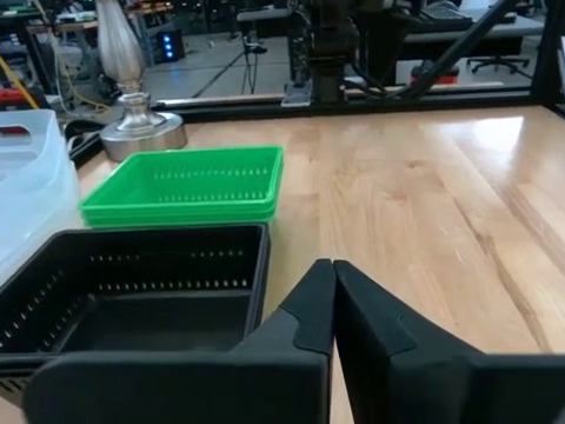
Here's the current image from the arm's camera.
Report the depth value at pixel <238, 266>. 27.6 centimeters
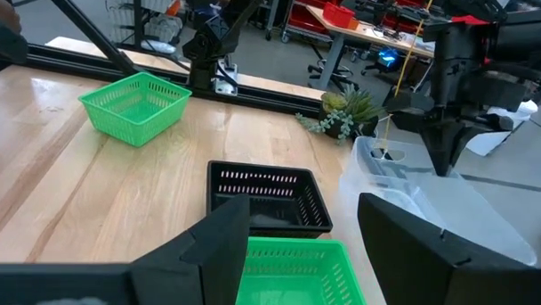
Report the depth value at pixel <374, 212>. 9.1 centimeters
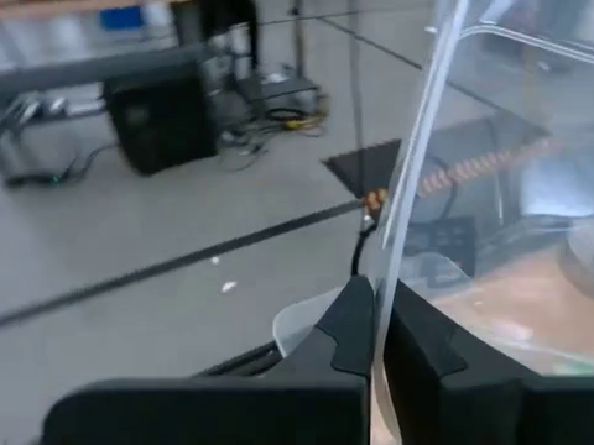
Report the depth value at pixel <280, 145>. 243.4 centimeters
